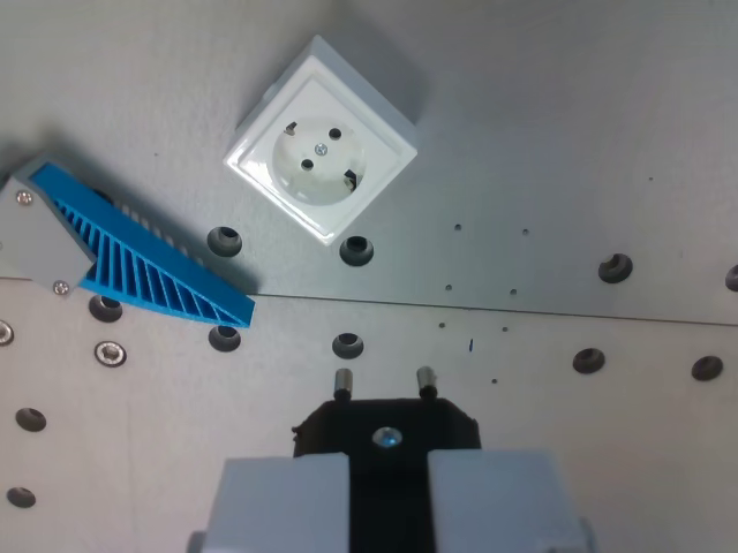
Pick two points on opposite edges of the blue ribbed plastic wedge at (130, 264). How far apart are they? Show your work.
True size ≈ 3.6 cm
Edges: (108, 296), (151, 234)
Size in the image = √((151 − 108)² + (296 − 234)²) = 75 px
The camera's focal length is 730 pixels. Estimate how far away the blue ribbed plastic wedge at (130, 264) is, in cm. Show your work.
Depth = focal length × true size / size in the image = 730 × 3.6 / 75 = 35.0 cm
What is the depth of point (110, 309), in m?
0.395
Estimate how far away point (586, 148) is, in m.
0.356
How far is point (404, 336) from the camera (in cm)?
40.6
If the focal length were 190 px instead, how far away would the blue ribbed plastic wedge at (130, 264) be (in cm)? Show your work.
Depth = focal length × true size / size in the image = 190 × 3.6 / 75 = 9.1 cm
